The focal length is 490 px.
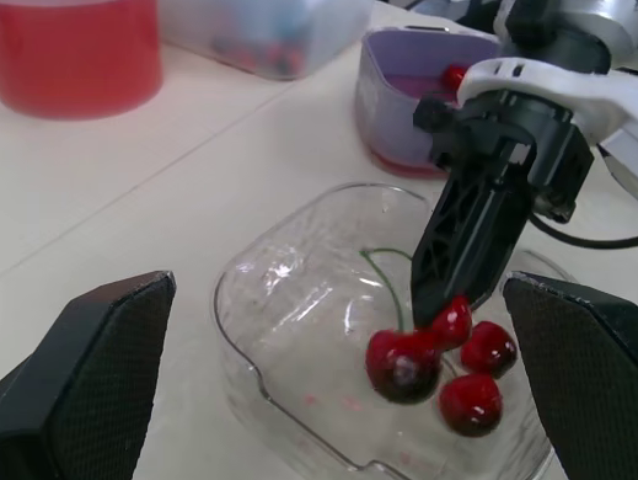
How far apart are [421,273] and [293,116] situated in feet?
1.007

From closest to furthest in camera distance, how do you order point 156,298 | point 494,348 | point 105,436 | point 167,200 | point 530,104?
point 105,436
point 156,298
point 530,104
point 494,348
point 167,200

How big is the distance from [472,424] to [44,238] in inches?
11.43

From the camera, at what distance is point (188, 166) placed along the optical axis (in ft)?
1.324

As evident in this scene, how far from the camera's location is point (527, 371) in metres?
0.094

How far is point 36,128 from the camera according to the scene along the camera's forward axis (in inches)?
16.52

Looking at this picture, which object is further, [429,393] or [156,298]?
[429,393]

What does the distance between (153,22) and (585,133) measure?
39.5 cm

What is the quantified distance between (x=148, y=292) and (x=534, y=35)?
0.196 meters

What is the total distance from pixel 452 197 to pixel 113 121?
350 millimetres

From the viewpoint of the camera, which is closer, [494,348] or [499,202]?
[499,202]

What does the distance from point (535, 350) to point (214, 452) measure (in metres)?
0.185

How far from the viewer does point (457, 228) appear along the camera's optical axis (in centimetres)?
20.4

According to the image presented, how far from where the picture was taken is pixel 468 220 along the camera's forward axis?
0.201m

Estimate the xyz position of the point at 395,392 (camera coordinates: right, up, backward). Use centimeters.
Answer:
(3.0, -6.1, -19.6)

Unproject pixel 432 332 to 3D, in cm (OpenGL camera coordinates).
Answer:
(4.6, -3.8, -20.0)

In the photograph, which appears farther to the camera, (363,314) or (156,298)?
(363,314)

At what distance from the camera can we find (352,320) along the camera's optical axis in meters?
0.301

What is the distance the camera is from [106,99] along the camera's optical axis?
0.434 meters

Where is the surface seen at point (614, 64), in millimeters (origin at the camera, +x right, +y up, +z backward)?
(130, 77, -220)

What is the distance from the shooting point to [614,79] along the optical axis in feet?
0.633

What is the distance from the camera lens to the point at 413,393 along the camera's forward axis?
19.5 cm

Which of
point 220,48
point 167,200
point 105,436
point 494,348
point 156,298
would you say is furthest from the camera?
point 220,48
